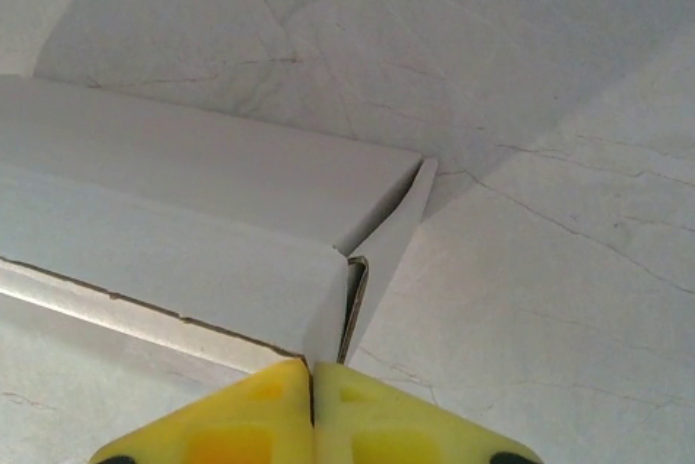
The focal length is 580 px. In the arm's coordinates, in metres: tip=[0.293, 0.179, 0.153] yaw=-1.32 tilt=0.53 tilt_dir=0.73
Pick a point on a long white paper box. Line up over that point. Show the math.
Long white paper box: pixel (133, 205)
Going straight down, the gripper lands at: (403, 268)
Error right in the picture ≈ -0.048 m
Error up in the picture ≈ 0.030 m
Picture right, in the arm's axes = (cos(yaw), sin(yaw)) = (cos(-1.32), sin(-1.32)) = (0.248, -0.969)
Picture up, in the arm's axes = (-sin(yaw), cos(yaw)) = (0.969, 0.248)
Move = error right · picture right + error up · picture up = -0.048 · (0.248, -0.969) + 0.030 · (0.969, 0.248) = (0.017, 0.054) m
Goal = tip + move = (0.293, 0.179) + (0.017, 0.054) = (0.310, 0.233) m
Distance to move = √(0.017² + 0.054²) = 0.057 m
Already lined up (within 0.02 m)? 0.057 ≥ 0.02, so no
